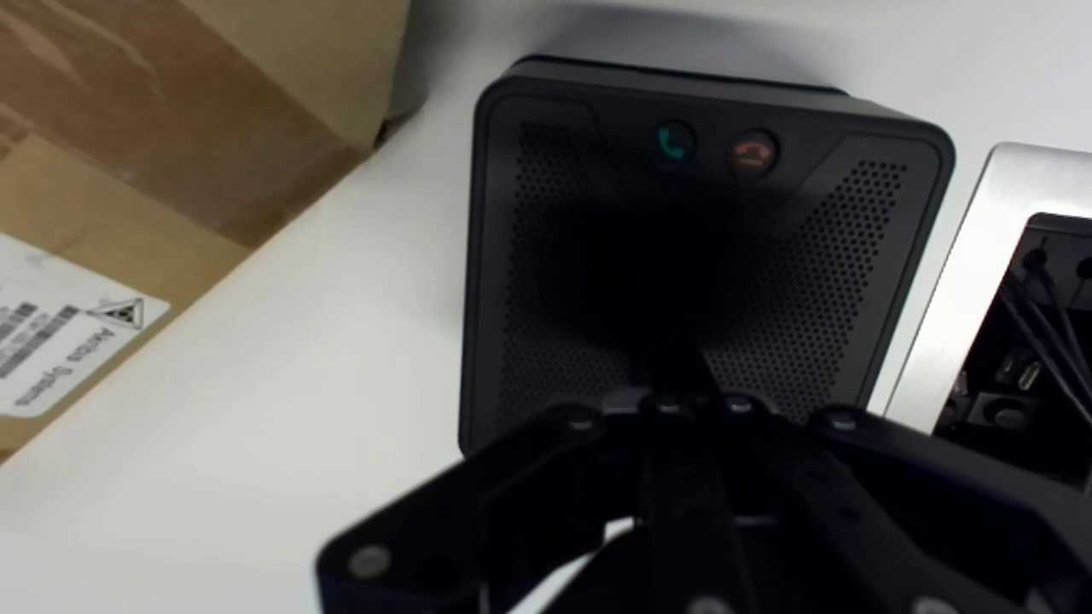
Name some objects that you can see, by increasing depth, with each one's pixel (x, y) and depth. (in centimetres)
1. brown cardboard box: [148, 147], 15.4 cm
2. silver metal frame: [1018, 182], 22.7 cm

